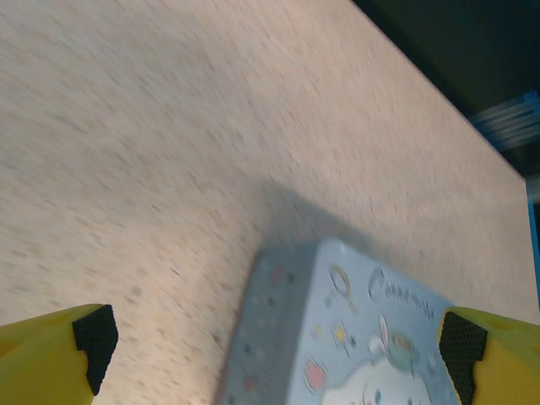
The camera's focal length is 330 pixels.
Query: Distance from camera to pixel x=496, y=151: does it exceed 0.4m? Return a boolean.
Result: true
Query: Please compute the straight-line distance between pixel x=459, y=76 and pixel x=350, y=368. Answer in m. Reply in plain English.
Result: roughly 0.517m
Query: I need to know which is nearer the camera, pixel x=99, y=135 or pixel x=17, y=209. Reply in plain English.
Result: Pixel x=17, y=209, by the look of it.
